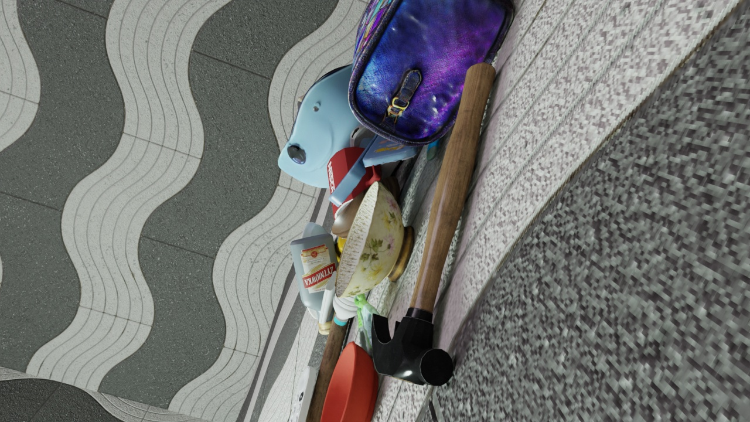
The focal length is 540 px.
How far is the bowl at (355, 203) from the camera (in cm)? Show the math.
Edges: (331, 231), (397, 179)
Actual span ≈ 11.7 cm
Span in pixels = sqrt((397 - 331)^2 + (231 - 179)^2) = 84 px
Distance = focal length * actual span / span in pixels = 540 * 11.7 / 84 = 75.2 cm
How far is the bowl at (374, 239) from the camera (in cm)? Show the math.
Edges: (381, 181), (341, 297)
Actual span ≈ 14.7 cm
Span in pixels = sqrt((381 - 341)^2 + (297 - 181)^2) = 123 px
Distance = focal length * actual span / span in pixels = 540 * 14.7 / 123 = 64.5 cm
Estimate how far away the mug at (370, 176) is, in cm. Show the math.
Edges: (332, 209), (381, 169)
Actual span ≈ 10.0 cm
Span in pixels = sqrt((381 - 332)^2 + (209 - 169)^2) = 63 px
Distance = focal length * actual span / span in pixels = 540 * 10.0 / 63 = 85.7 cm
